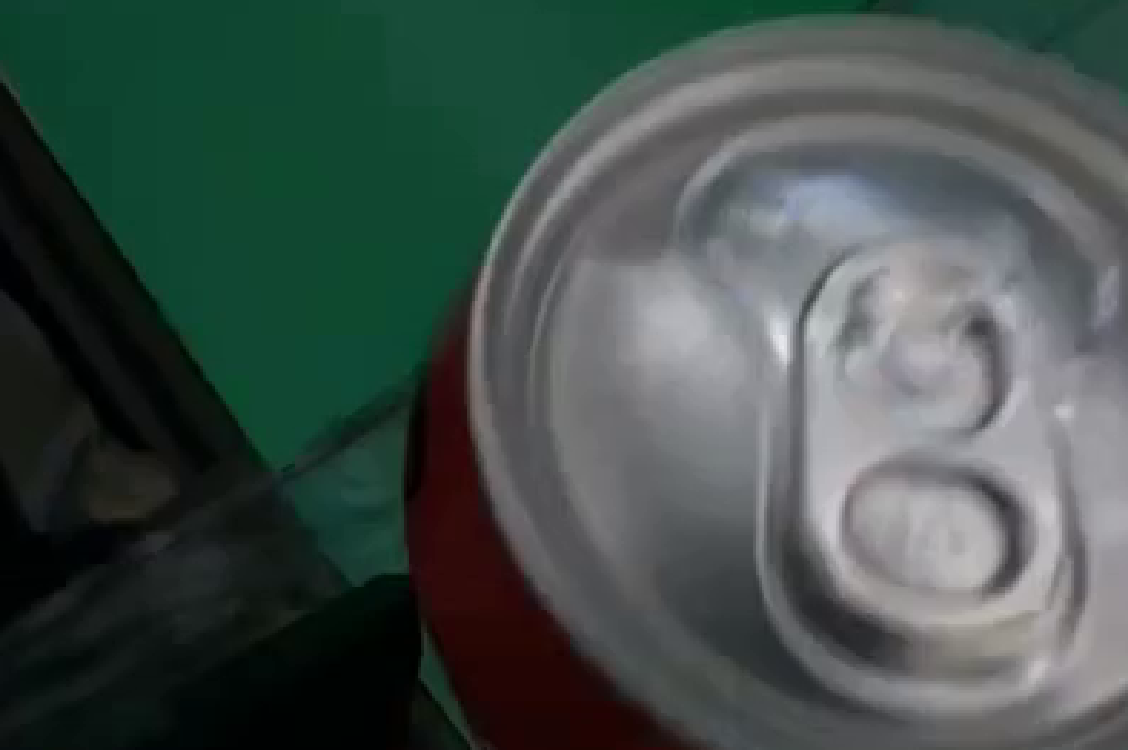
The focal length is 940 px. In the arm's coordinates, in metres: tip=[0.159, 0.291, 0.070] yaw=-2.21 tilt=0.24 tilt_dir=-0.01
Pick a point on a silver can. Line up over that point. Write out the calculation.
Silver can: pixel (923, 462)
Where the gripper would land: (732, 483)
Gap right in the picture ≈ 0.017 m
Gap up in the picture ≈ 0.023 m
Picture right, in the arm's axes = (cos(yaw), sin(yaw)) = (cos(-2.21), sin(-2.21)) = (-0.597, -0.803)
Picture up, in the arm's axes = (-sin(yaw), cos(yaw)) = (0.803, -0.597)
Move = gap right × picture right + gap up × picture up = 0.017 × (-0.597, -0.803) + 0.023 × (0.803, -0.597) = (0.008, -0.027) m
New position = tip + move = (0.159, 0.291) + (0.008, -0.027) = (0.167, 0.264) m
Length of the move = √(0.008² + (-0.027)²) = 0.028 m
Already lined up (within 0.02 m)? 0.028 ≥ 0.02, so no
